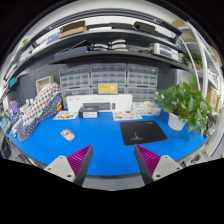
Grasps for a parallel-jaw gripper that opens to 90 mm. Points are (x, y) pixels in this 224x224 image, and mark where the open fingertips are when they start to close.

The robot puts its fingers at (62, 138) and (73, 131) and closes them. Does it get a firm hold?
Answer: Yes

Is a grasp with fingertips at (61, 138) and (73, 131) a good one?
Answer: Yes

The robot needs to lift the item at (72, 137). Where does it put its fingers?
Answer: [[63, 138], [72, 132]]

